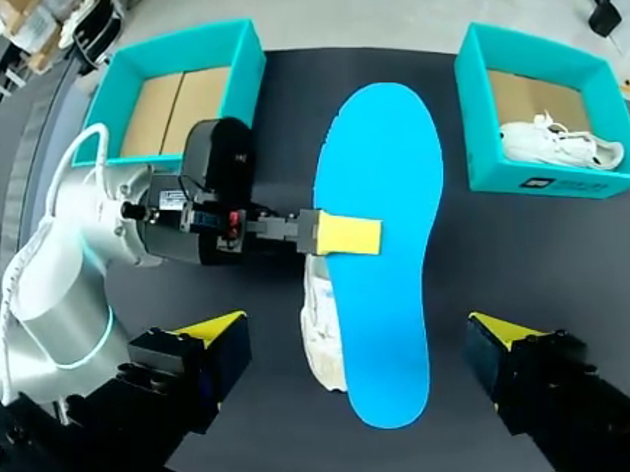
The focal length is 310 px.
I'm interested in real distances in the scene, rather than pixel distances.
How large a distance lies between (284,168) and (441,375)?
468 millimetres

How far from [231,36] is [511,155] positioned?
0.593 meters

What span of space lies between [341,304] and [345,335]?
2.2cm

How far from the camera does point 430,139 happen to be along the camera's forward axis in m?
0.194

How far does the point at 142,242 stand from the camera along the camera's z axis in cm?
22.3

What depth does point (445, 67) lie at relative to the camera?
537 millimetres

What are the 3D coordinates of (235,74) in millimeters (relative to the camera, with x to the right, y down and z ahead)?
(-143, -266, 451)

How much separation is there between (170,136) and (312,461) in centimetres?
72.1

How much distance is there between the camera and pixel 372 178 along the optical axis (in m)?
0.198

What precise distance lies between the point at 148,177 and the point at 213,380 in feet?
0.684

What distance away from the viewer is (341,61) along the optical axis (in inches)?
22.46

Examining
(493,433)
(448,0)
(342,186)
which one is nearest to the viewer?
(342,186)

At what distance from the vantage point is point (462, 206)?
0.495 m

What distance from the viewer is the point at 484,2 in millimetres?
1396

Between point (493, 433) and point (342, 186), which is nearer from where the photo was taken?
point (342, 186)

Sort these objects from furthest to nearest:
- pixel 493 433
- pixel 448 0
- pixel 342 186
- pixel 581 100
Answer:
pixel 448 0 > pixel 581 100 > pixel 493 433 > pixel 342 186

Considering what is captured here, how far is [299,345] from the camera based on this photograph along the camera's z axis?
1.650 ft

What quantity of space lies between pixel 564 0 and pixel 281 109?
282.9 centimetres

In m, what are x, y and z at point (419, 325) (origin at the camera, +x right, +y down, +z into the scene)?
(0.066, 0.060, 0.186)

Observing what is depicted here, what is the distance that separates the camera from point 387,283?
19.1 centimetres

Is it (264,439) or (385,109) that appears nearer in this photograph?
(385,109)

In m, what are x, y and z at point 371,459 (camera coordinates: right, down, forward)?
(0.086, 0.425, 0.453)

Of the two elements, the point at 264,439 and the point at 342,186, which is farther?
the point at 264,439
